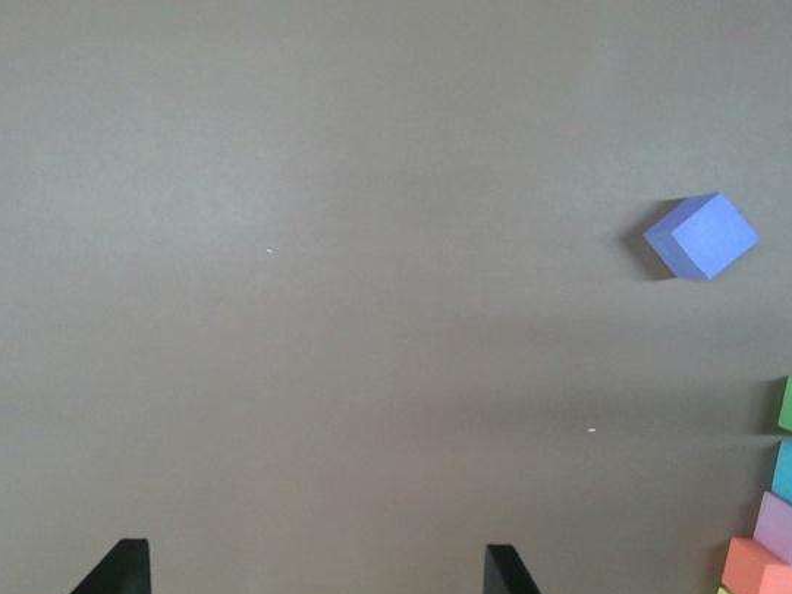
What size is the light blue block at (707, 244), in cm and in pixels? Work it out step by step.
Actual size ≈ 8.0 cm
Edge pixels: (676, 206), (726, 267)
Apparent size = √((726 - 676)² + (267 - 206)²) = 79 px
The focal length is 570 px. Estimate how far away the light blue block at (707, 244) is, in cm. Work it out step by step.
Depth = focal length × actual size / apparent size = 570 × 8.0 / 79 = 57.7 cm
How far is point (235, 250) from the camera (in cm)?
61.4
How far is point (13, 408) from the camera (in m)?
0.65
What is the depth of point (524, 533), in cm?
66.8
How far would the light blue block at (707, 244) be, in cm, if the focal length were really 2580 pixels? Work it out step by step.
Depth = focal length × actual size / apparent size = 2580 × 8.0 / 79 = 261.3 cm
